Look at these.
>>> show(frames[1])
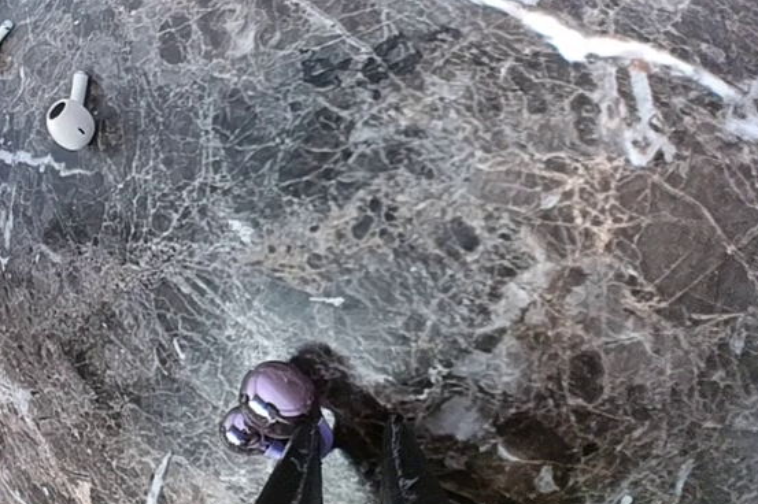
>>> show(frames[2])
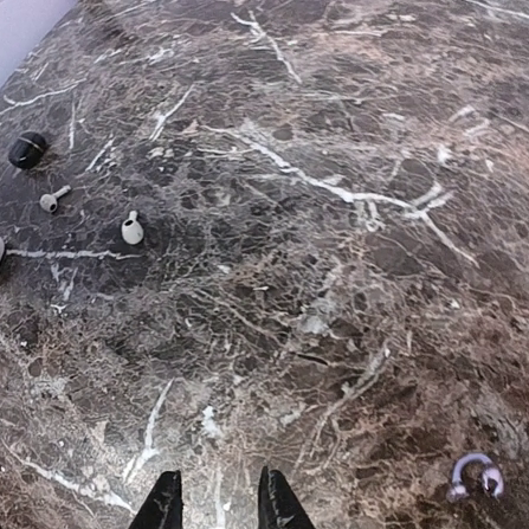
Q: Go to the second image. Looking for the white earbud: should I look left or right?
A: left
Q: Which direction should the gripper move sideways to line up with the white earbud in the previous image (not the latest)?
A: left
